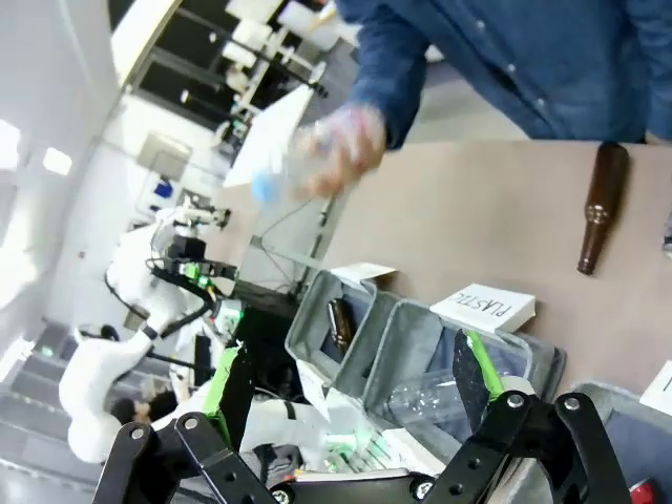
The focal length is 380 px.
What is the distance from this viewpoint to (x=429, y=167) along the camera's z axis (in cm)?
85.1

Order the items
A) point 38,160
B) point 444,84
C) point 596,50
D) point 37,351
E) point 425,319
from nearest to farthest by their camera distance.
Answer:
point 596,50, point 425,319, point 444,84, point 38,160, point 37,351

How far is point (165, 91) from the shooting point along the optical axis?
506.4cm

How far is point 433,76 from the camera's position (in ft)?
8.697

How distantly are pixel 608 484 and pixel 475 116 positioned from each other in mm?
2415

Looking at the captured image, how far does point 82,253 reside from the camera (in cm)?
466.6

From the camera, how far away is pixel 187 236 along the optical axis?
778 millimetres

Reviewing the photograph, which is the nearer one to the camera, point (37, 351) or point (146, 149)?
point (37, 351)

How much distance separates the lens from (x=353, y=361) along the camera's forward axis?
702 millimetres

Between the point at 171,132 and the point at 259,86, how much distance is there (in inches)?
61.77

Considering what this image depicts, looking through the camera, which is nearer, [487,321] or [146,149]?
[487,321]

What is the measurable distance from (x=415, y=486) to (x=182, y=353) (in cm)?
232.7

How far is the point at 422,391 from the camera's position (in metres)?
0.637

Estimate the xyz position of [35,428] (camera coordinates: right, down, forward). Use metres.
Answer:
(-3.307, 1.866, 2.963)

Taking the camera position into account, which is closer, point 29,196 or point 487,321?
point 487,321

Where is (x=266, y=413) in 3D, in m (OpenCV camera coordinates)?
(-0.164, 0.362, 0.843)

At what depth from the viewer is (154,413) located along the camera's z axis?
2.092 m

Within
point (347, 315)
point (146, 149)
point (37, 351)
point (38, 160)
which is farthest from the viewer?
point (146, 149)

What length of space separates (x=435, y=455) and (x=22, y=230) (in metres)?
4.133

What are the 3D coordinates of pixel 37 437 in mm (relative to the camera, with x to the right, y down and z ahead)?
(-3232, 1928, 2897)

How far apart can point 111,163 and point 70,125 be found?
1.530m

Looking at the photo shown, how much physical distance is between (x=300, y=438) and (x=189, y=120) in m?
5.722

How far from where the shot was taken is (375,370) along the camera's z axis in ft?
2.114
